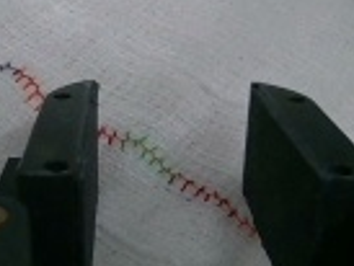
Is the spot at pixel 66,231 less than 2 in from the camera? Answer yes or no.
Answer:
No
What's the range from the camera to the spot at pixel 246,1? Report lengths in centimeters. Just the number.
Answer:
14.6
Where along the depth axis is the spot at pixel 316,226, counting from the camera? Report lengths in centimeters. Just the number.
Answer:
7.4
